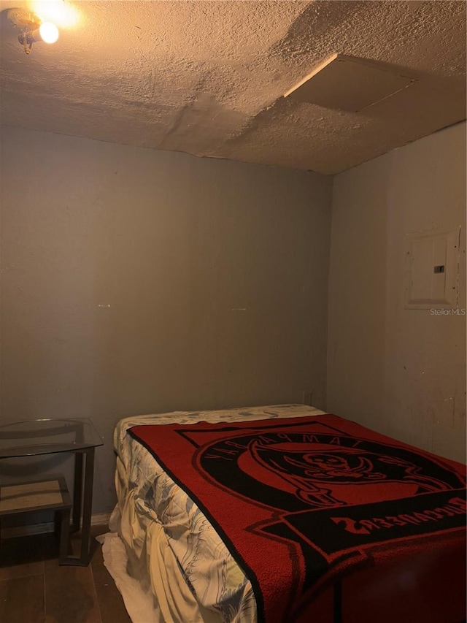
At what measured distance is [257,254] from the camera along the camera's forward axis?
3.22 metres

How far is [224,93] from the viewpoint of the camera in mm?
2150

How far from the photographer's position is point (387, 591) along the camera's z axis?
1.38m

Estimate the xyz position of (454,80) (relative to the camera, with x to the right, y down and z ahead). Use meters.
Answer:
(0.93, -0.97, 1.99)

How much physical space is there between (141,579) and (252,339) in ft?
5.18

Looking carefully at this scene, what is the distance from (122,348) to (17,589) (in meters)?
1.30

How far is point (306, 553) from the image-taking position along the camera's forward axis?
4.41 feet

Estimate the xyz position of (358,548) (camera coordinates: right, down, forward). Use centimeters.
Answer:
(37, 69, 138)

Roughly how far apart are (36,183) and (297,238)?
1.71 meters

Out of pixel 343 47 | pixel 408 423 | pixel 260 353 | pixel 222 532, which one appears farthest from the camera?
pixel 260 353

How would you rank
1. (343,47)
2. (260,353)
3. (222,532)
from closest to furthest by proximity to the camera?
(222,532) < (343,47) < (260,353)

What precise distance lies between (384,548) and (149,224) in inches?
86.4

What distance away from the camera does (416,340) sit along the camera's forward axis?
8.70ft

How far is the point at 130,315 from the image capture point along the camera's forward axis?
2887 millimetres

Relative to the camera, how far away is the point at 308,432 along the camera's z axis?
264 centimetres

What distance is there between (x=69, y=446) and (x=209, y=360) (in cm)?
107

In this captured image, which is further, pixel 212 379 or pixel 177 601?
pixel 212 379

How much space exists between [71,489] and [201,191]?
6.46ft

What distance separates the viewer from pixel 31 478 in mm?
2639

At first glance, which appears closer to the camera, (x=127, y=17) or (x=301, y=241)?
(x=127, y=17)

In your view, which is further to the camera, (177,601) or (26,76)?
(26,76)

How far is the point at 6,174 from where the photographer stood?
262cm

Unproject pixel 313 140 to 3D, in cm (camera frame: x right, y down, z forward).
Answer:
(46, -98, 273)
